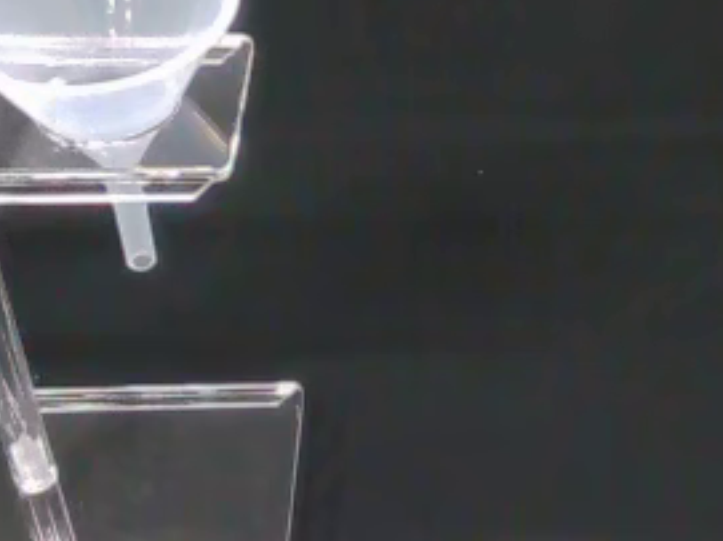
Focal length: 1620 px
(1) the depth at the funnel at (89, 22)?
Solution: approximately 53.3 centimetres
(2) What is the distance between the camera and point (46, 518)?
Solution: approximately 64.4 centimetres
(3) Now find how far point (62, 225) is from the funnel at (89, 22).
Solution: approximately 25.5 centimetres
(4) Of point (110, 190) and point (374, 142), which one is farther from the camera?
Solution: point (374, 142)
